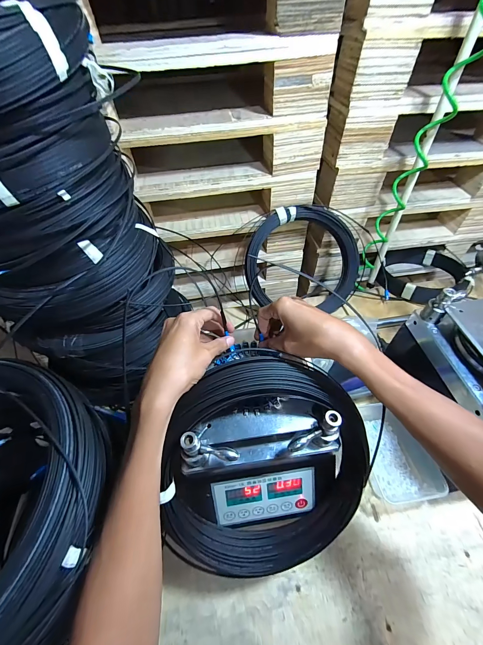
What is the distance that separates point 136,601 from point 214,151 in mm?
852

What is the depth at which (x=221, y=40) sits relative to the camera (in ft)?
1.613

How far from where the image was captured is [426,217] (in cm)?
92.9

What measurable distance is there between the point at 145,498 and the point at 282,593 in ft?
1.185

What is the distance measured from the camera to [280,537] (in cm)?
39.1

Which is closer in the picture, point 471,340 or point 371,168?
point 471,340

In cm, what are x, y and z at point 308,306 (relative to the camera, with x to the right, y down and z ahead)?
(8.3, -2.0, 33.5)

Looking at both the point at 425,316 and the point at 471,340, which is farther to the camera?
the point at 425,316

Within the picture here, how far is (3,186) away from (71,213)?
0.079m

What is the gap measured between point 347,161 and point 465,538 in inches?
31.85

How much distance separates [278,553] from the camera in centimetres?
38.0

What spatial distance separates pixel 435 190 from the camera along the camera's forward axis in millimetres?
790

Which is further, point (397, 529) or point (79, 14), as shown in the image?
point (397, 529)

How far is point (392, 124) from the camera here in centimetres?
61.4

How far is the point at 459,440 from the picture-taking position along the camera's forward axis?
0.877 feet

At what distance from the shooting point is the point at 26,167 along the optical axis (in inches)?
13.21

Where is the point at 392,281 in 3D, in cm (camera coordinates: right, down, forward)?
(46.1, -12.6, 82.9)

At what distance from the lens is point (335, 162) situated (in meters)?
0.666

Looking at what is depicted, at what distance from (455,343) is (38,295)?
0.676m

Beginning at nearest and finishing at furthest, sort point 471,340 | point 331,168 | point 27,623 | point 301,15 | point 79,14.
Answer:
point 27,623, point 79,14, point 471,340, point 301,15, point 331,168

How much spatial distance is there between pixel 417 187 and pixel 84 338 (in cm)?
97.3

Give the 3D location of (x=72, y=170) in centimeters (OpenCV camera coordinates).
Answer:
(-23.3, -20.9, 37.4)

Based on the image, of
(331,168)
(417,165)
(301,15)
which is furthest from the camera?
(331,168)
